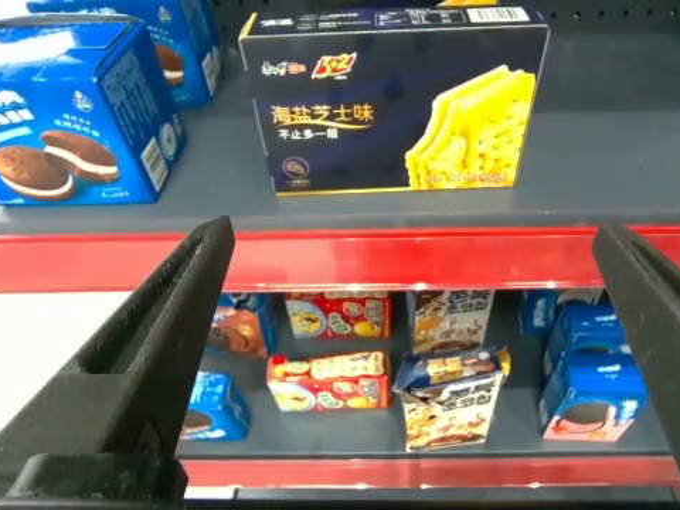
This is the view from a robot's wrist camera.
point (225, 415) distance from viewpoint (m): 0.559
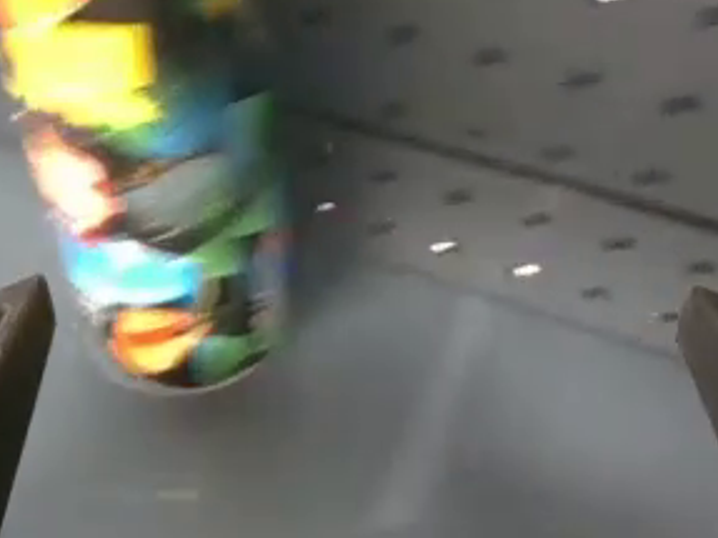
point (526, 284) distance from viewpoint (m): 0.295
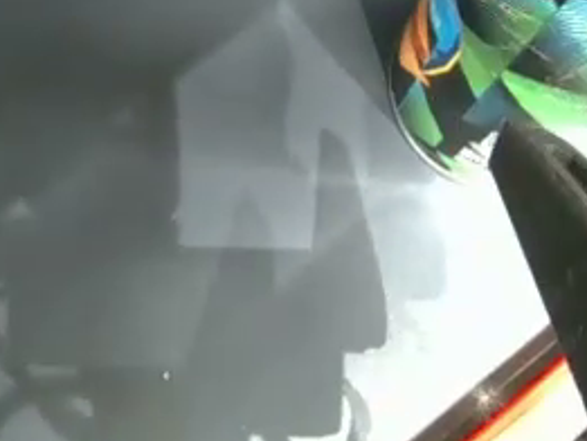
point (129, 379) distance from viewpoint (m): 0.202
